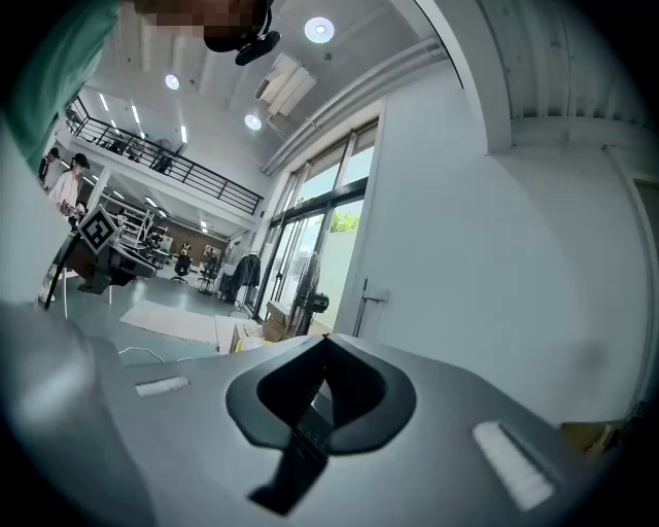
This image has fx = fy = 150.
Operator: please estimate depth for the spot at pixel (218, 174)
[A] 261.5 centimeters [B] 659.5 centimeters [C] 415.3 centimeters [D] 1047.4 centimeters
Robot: C
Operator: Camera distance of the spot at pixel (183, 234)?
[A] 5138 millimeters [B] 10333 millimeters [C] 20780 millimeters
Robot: A
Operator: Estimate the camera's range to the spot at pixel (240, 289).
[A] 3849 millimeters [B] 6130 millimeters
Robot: A
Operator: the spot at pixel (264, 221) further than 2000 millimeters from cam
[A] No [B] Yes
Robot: B
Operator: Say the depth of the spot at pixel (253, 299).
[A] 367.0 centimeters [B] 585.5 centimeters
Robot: A
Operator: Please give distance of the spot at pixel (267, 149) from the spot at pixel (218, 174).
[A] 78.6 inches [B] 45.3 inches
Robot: A
